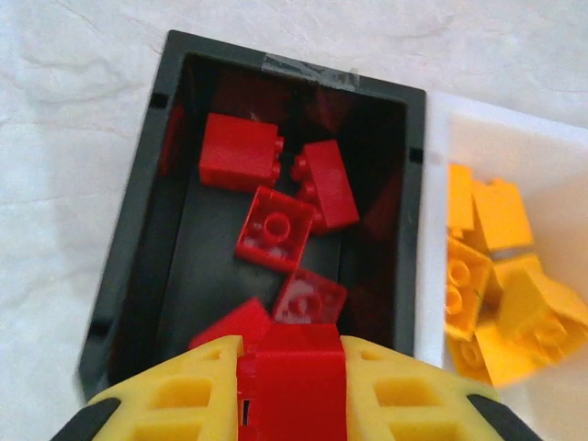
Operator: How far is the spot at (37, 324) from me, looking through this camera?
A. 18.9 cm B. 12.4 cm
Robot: A. 18.9 cm
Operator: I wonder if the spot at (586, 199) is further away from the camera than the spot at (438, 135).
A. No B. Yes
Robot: B. Yes
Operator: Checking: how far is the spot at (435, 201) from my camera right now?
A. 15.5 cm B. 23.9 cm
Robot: A. 15.5 cm
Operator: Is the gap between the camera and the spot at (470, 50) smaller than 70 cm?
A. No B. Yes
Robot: B. Yes
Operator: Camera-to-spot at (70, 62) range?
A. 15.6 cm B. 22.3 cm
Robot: B. 22.3 cm
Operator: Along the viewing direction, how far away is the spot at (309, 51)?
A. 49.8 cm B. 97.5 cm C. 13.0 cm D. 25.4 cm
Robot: D. 25.4 cm
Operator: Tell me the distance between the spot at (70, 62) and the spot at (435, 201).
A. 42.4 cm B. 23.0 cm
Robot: B. 23.0 cm
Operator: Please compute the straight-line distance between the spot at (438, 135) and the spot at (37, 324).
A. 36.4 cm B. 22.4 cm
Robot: B. 22.4 cm
